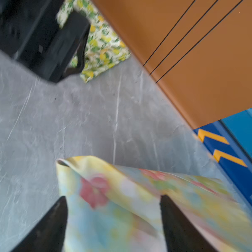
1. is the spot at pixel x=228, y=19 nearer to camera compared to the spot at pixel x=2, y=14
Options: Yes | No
No
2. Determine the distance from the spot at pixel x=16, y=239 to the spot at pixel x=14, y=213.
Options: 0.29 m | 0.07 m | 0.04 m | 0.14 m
0.04 m
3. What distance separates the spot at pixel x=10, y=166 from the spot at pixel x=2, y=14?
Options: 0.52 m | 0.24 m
0.24 m
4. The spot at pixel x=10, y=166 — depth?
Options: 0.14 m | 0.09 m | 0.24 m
0.24 m
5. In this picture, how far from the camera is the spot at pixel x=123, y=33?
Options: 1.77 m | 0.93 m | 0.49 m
0.49 m
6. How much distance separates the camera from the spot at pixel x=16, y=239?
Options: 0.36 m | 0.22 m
0.22 m
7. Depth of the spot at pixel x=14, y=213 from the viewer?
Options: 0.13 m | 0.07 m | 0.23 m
0.23 m
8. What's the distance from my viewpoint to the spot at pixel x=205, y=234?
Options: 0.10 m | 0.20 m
0.20 m
